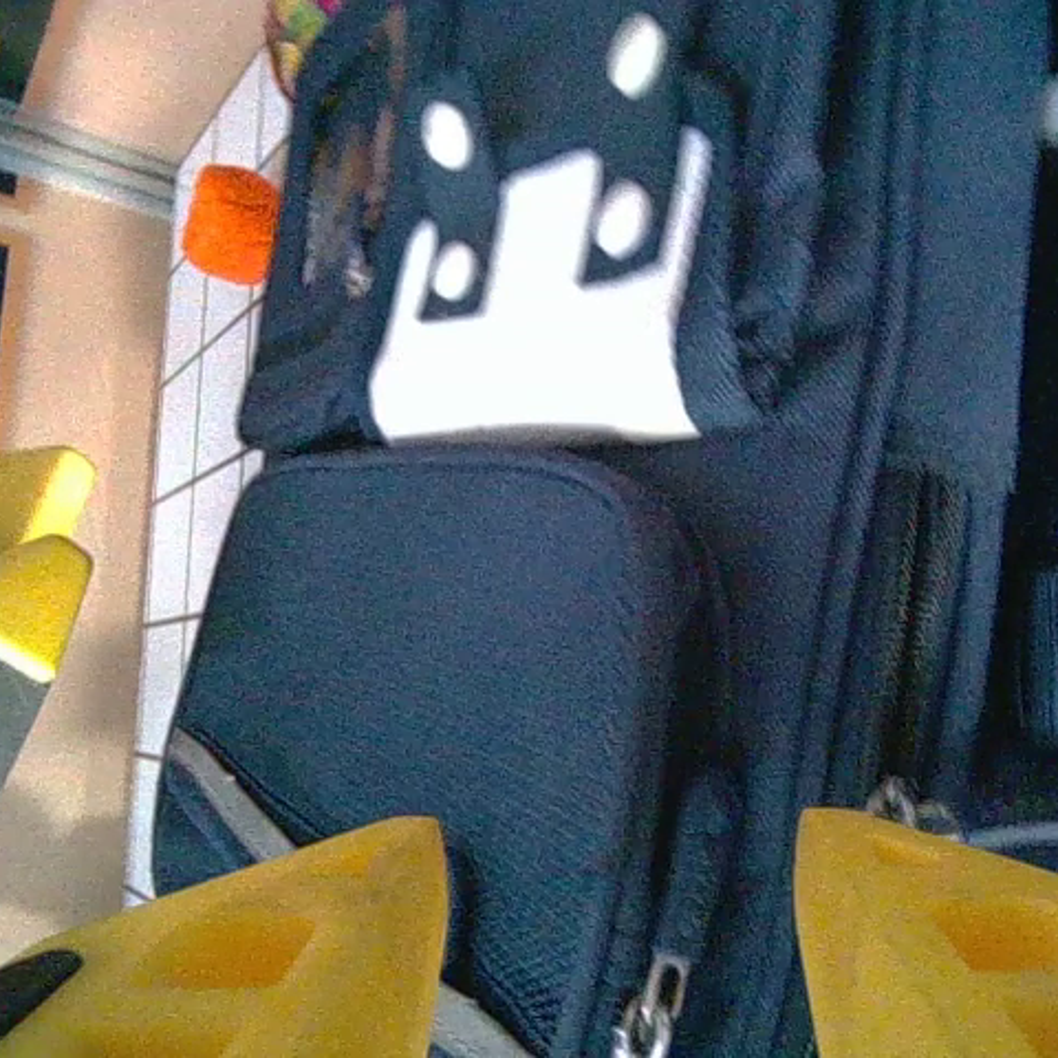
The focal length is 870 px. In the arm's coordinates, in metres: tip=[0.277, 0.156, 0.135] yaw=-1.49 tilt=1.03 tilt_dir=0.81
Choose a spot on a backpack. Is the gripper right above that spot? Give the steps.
Backpack: pixel (609, 567)
Spot straight below the gripper: (947, 814)
Offset right in the image ≈ -0.040 m
Offset up in the image ≈ 0.042 m
Image right, in the arm's axes = (cos(yaw), sin(yaw)) = (cos(-1.49), sin(-1.49)) = (0.081, -0.997)
Image up, in the arm's axes = (-sin(yaw), cos(yaw)) = (0.997, 0.081)
Move = offset right · image right + offset up · image up = -0.040 · (0.081, -0.997) + 0.042 · (0.997, 0.081) = (0.039, 0.043) m
New position = tip + move = (0.277, 0.156) + (0.039, 0.043) = (0.316, 0.199) m
Distance to move = √(0.039² + 0.043²) = 0.058 m
Lined up (within 0.02 m)? 0.058 ≥ 0.02, so no
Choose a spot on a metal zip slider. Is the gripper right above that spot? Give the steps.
Metal zip slider: pixel (664, 1001)
Spot straight below the gripper: (947, 814)
Offset right in the image ≈ -0.033 m
Offset up in the image ≈ -0.028 m
Image right, in the arm's axes = (cos(yaw), sin(yaw)) = (cos(-1.49), sin(-1.49)) = (0.081, -0.997)
Image up, in the arm's axes = (-sin(yaw), cos(yaw)) = (0.997, 0.081)
Move = offset right · image right + offset up · image up = -0.033 · (0.081, -0.997) + (-0.028) · (0.997, 0.081) = (-0.031, 0.031) m
New position = tip + move = (0.277, 0.156) + (-0.031, 0.031) = (0.246, 0.187) m
Distance to move = √((-0.031)² + 0.031²) = 0.044 m
Lined up (within 0.02 m)? 0.044 ≥ 0.02, so no
